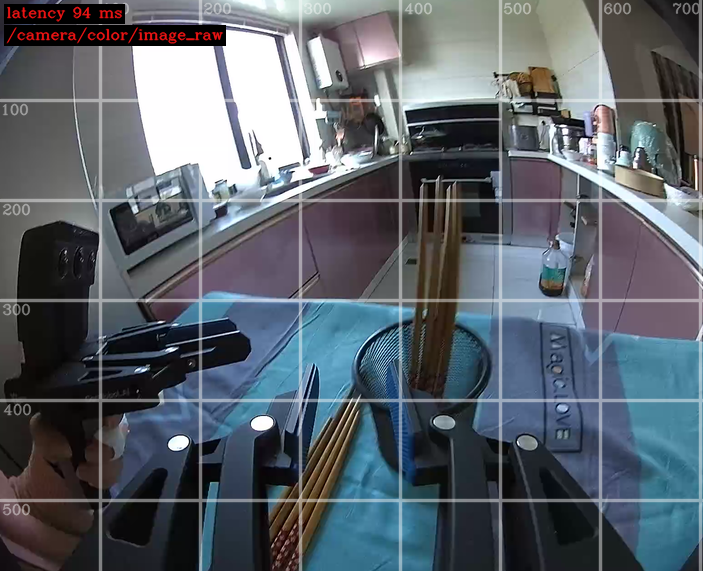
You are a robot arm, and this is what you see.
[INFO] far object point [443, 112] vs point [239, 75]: point [443, 112]
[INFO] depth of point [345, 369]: 0.29 m
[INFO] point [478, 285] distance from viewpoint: 1.64 m
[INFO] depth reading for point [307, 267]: 1.15 m
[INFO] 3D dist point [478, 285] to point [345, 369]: 1.57 m
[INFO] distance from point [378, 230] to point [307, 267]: 0.86 m
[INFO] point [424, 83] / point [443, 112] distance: 0.37 m
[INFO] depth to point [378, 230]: 1.86 m
